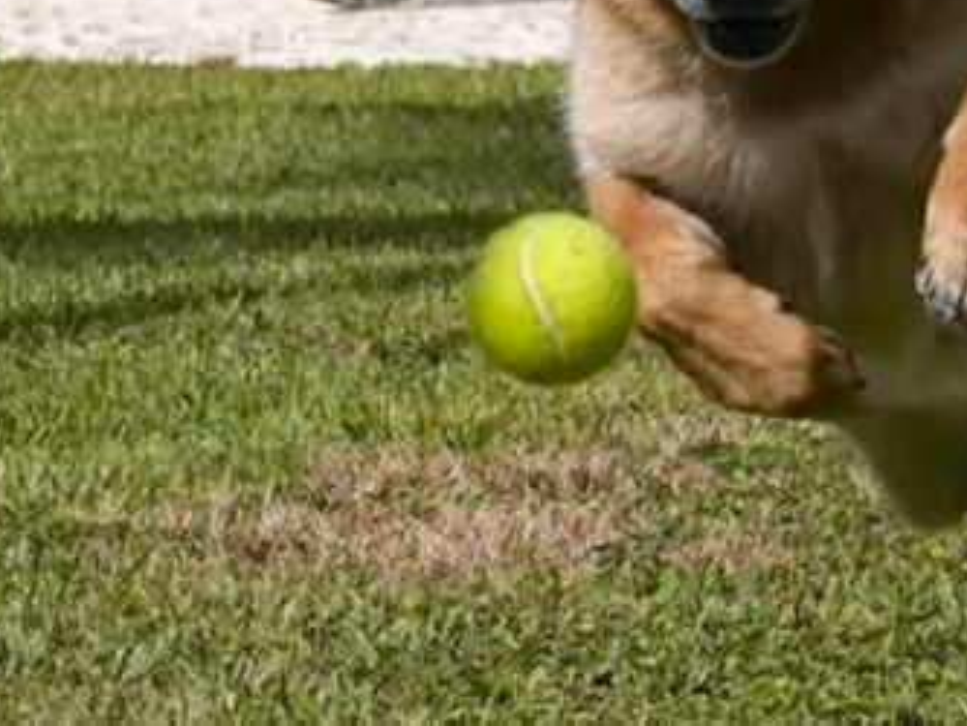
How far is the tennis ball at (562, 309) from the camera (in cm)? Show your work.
Opposite edges: (551, 211), (551, 386)
Real span ≈ 18.0 cm
Span in the image = 386 − 211 = 175 px
Focal length ≈ 4160 px
Distance from the camera = focal length × real span / span in the image = 4160 × 18.0 / 175 = 427.9 cm
